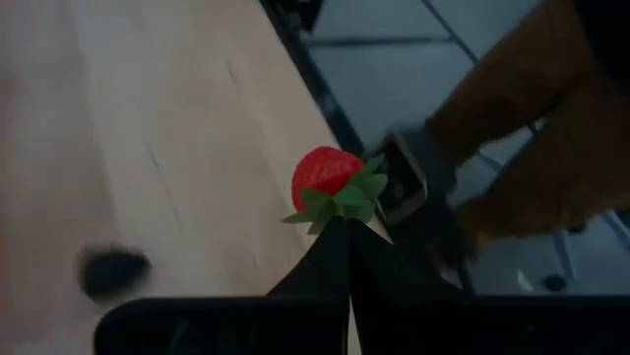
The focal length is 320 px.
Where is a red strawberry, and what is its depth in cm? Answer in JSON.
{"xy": [323, 177], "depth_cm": 12.2}
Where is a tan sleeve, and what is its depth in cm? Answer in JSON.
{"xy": [533, 108], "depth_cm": 64.1}
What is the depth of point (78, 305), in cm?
14.3
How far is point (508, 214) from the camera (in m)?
0.686
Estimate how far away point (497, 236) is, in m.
0.746
